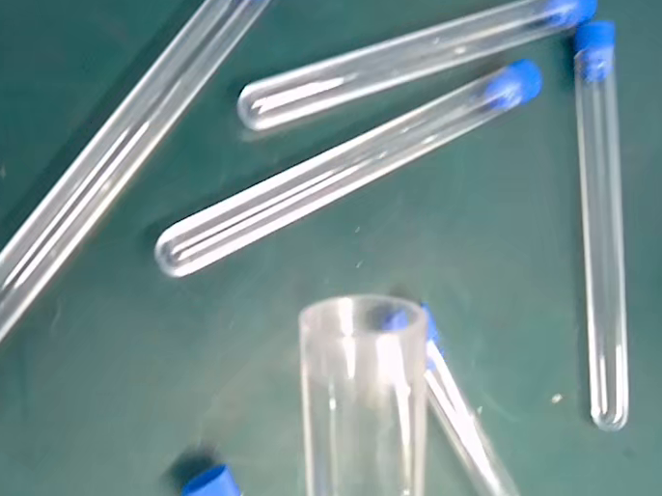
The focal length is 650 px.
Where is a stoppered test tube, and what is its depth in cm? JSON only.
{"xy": [216, 232], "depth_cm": 20.9}
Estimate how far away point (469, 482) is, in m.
0.243
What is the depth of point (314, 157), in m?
0.225
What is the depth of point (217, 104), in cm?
21.2
